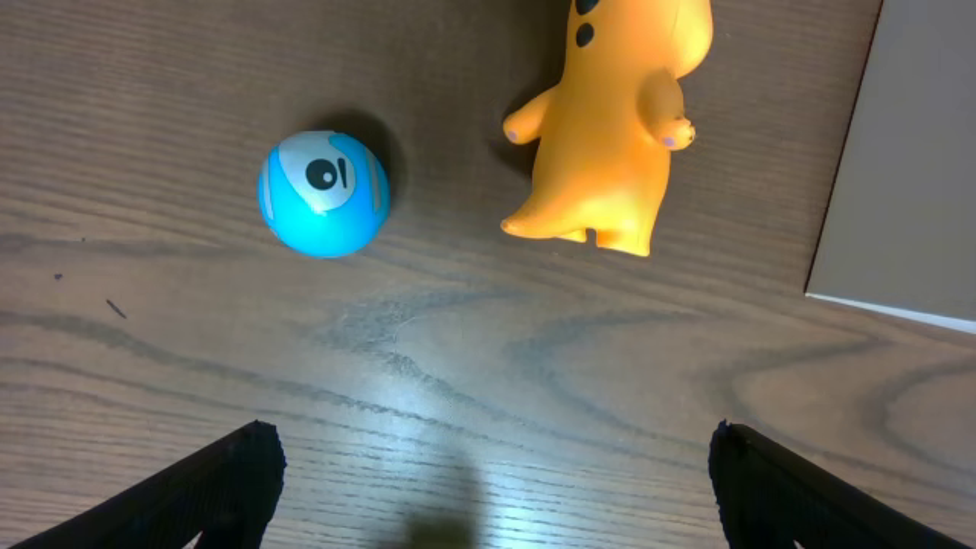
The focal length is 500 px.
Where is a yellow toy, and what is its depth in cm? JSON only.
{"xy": [607, 121], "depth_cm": 20.9}
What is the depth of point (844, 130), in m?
0.28
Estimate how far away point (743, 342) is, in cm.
28.3
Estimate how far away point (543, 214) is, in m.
0.22
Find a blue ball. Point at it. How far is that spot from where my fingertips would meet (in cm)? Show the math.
Where the fingertips would meet: at (487, 450), depth ≈ 9.5 cm
Blue ball: at (324, 185), depth ≈ 20.7 cm
Ahead = object depth − fingertip depth = 20.7 − 9.5 = 11.2 cm
Right of the fingertips ≈ -6.9 cm
Down from the fingertips ≈ -7.1 cm
Straight-line distance = √(ahead² + right² + down²) = √(11.2² + (-6.9)² + (-7.1)²) = 14.9 cm
